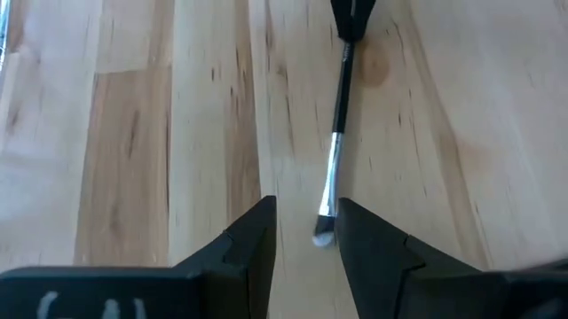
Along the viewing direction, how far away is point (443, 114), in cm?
14.6 centimeters

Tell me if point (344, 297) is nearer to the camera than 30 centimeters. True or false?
True

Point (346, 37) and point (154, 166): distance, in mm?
122 millimeters

